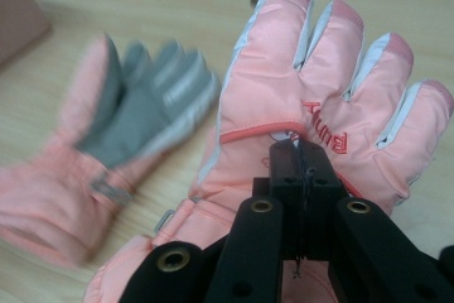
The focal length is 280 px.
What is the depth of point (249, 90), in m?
0.122
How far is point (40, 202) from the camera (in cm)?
16.7
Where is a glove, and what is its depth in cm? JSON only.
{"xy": [138, 102], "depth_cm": 23.0}
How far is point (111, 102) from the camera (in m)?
0.222
